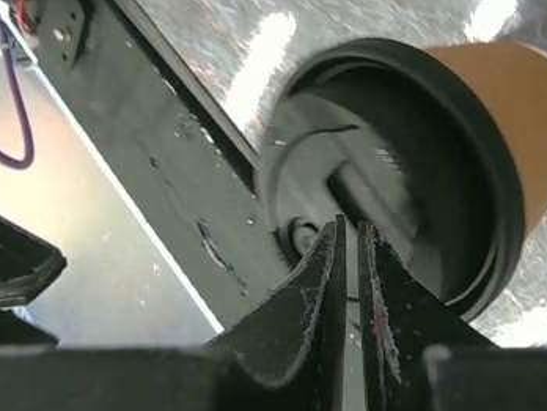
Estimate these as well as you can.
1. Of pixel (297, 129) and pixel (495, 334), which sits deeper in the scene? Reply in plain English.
Out of pixel (297, 129) and pixel (495, 334), the one further from the camera is pixel (297, 129).
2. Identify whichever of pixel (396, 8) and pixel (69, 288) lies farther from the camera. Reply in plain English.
In terms of distance to the camera, between pixel (396, 8) and pixel (69, 288) the larger belongs to pixel (69, 288).
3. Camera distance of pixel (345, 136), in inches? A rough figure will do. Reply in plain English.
Pixel (345, 136) has a depth from the camera of 6 in.
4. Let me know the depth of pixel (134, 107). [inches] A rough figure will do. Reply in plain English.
The distance from the camera to pixel (134, 107) is 17 in.
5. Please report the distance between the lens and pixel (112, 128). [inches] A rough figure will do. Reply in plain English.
From the viewpoint of this photo, pixel (112, 128) is 18 in away.
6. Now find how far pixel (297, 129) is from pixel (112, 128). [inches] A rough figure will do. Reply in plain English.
As the crow flies, pixel (112, 128) to pixel (297, 129) is 13 in.
